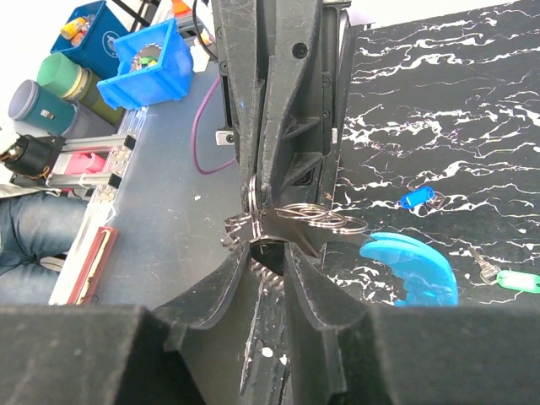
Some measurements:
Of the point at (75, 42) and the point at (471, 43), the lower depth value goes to the point at (471, 43).
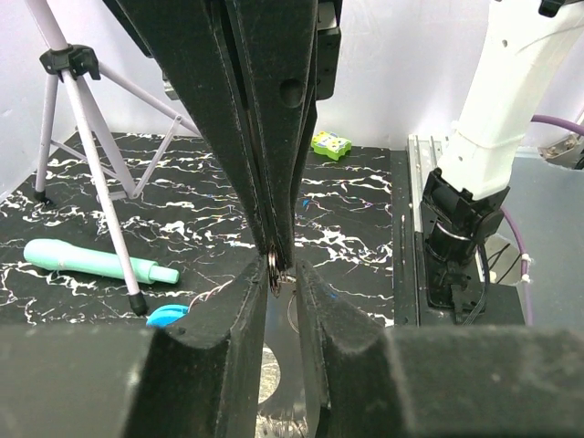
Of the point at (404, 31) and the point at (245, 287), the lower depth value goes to the point at (245, 287).
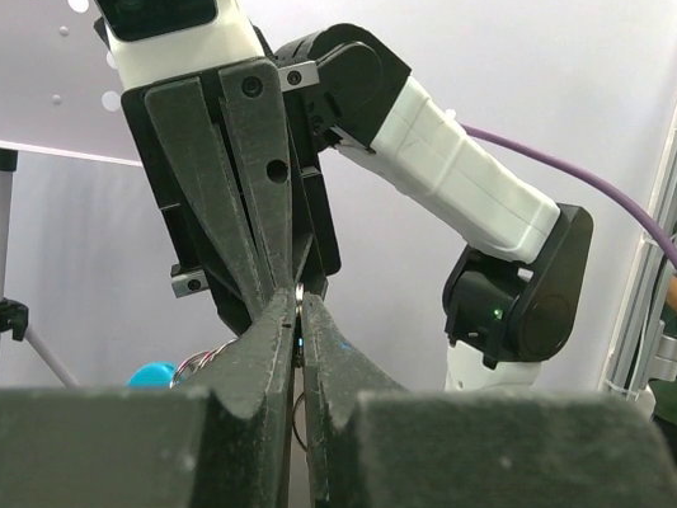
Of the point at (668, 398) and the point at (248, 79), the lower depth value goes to the point at (248, 79).
